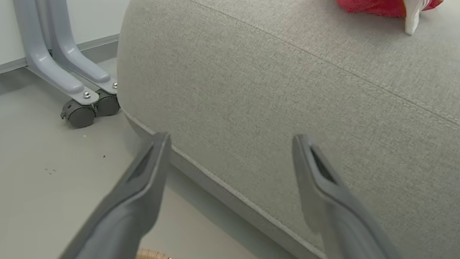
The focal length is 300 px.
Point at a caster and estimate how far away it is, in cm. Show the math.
Position in the image: (80, 113)
Endpoints: (62, 110), (93, 119)
Size in the image = √((93 − 62)² + (119 − 110)²) = 32 px
True size ≈ 6.1 cm
Distance = focal length × true size / size in the image = 300 × 6.1 / 32 = 57.2 cm
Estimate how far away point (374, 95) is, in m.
0.286
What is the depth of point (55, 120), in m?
0.625
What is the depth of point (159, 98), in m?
0.432
